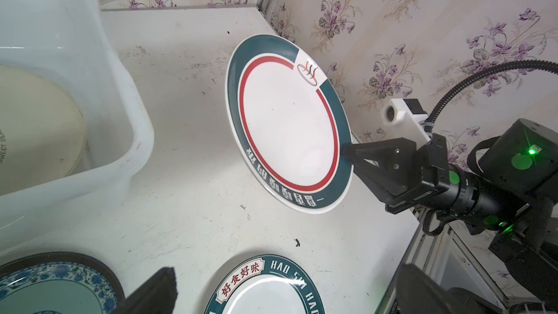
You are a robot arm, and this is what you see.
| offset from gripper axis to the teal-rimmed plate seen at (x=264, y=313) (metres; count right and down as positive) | (-0.03, +0.25) |
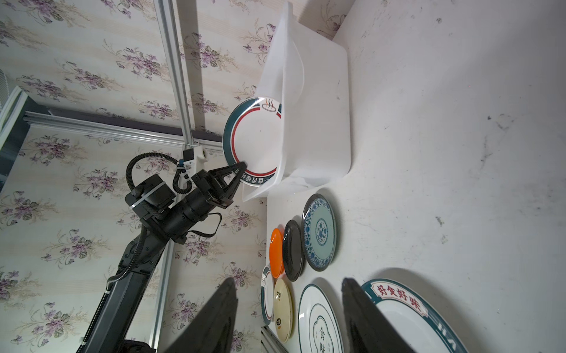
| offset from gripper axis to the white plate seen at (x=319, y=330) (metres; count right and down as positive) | (+0.07, +0.37) |
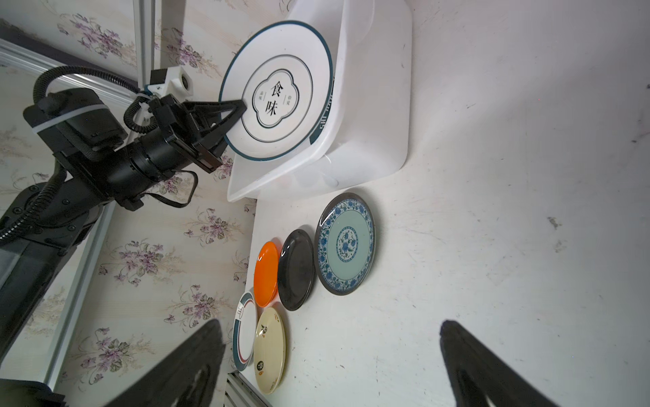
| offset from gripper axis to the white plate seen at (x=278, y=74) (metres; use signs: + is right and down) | (-0.07, -0.09) |
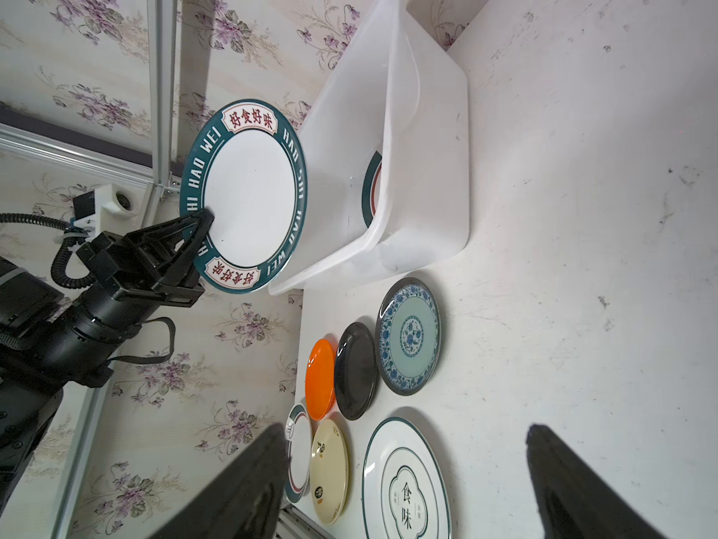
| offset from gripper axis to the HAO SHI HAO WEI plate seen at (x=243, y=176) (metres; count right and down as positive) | (-0.18, -0.02) |
